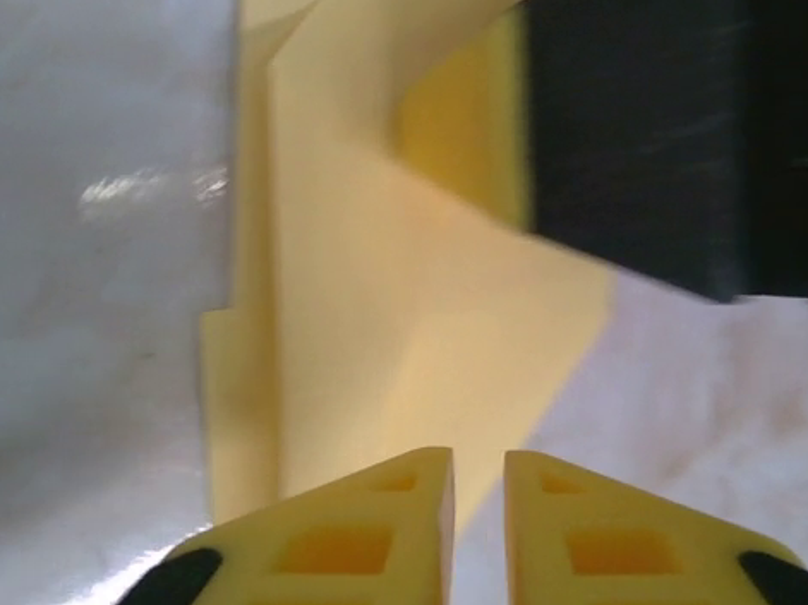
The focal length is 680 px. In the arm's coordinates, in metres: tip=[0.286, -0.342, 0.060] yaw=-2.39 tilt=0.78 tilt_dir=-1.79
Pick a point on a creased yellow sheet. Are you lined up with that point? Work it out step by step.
Creased yellow sheet: at (328, 376)
Where the gripper would land if lowered vertically: (327, 402)
Gap right in the image ≈ 0.001 m
Gap up in the image ≈ 0.005 m
Image right, in the arm's axes = (cos(yaw), sin(yaw)) = (cos(-2.39), sin(-2.39)) = (-0.731, -0.683)
Image up, in the arm's axes = (-sin(yaw), cos(yaw)) = (0.683, -0.731)
Move = gap right · image right + gap up · image up = 0.001 · (-0.731, -0.683) + 0.005 · (0.683, -0.731) = (0.003, -0.004) m
Goal = tip + move = (0.286, -0.342) + (0.003, -0.004) = (0.289, -0.346) m
Length of the move = √(0.003² + (-0.004)²) = 0.005 m
Lined up (within 0.02 m)? 0.005 < 0.02, so yes
